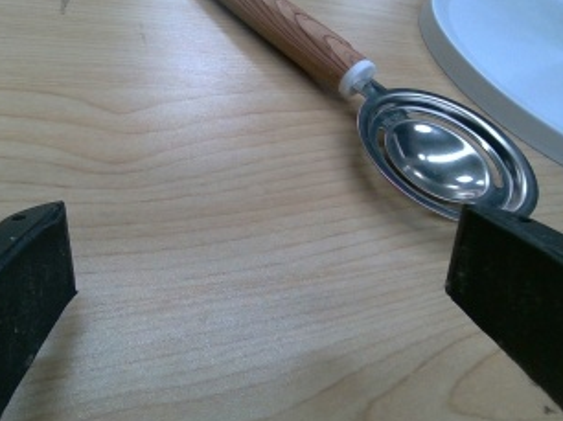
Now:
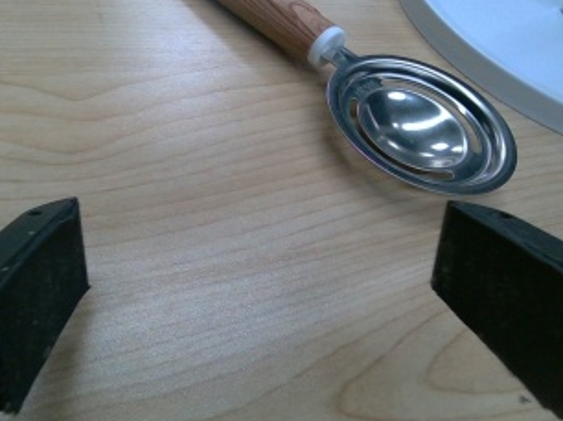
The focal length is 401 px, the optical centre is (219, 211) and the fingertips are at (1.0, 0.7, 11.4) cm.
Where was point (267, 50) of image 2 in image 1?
[298, 78]
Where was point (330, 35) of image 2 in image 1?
[361, 68]
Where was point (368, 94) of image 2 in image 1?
[395, 125]
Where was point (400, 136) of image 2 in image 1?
[425, 167]
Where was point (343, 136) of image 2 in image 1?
[371, 163]
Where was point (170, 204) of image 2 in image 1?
[206, 218]
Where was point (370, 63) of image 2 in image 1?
[398, 96]
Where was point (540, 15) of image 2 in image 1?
[558, 60]
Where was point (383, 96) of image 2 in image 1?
[409, 128]
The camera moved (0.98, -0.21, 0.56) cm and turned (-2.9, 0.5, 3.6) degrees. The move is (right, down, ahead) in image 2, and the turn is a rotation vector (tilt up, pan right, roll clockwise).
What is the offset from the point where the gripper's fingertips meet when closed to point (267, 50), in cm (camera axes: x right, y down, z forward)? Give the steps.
Same point in image 1: (298, 78)
Lens distortion: small
Without the rotation = (298, 78) rotated by (2.9, -0.5, -3.6) degrees = (287, 51)
Shift in x = 287 − 267 = 20 px
Pixels from centre = 287 − 219 = 68 px
Depth = (focal length × move right − pixels from centre × move ahead) ÷ shift = (401 × 0.98 − 68 × 0.56) ÷ 20 = (392.98 − 38.08) ÷ 20 = 354.9 ÷ 20 = 17.7 cm
Right of the camera = (x − centre x) × depth ÷ focal length = (267 − 219) × 17.7 ÷ 401 = 2.1 cm
Down from the camera = (y − centre y) × depth ÷ focal length = (50 − 211) × 17.7 ÷ 401 = -7.1 cm
From the fingertips = (right, down, depth) − fingertips = (2.1, -7.1, 17.7) − (1.0, 0.7, 11.4) = (1.1, -7.8, 6.3) cm
Between the fingers? no
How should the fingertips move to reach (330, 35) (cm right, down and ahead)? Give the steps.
Same point in image 1: (361, 68)
Lens distortion: small
Without the rotation = (361, 68) rotated by (2.9, -0.5, -3.6) degrees = (350, 36)
Shift in x = 350 − 330 = 20 px
Pixels from centre = 350 − 219 = 131 px
Depth = (focal length × move right − pixels from centre × move ahead) ÷ shift = (401 × 0.98 − 131 × 0.56) ÷ 20 = (392.98 − 73.36) ÷ 20 = 319.62 ÷ 20 = 16.0 cm
Right of the camera = (x − centre x) × depth ÷ focal length = (330 − 219) × 16.0 ÷ 401 = 4.4 cm
Down from the camera = (y − centre y) × depth ÷ focal length = (35 − 211) × 16.0 ÷ 401 = -7.0 cm
From the fingertips = (right, down, depth) − fingertips = (4.4, -7.0, 16.0) − (1.0, 0.7, 11.4) = (3.4, -7.7, 4.6) cm
Between the fingers? no
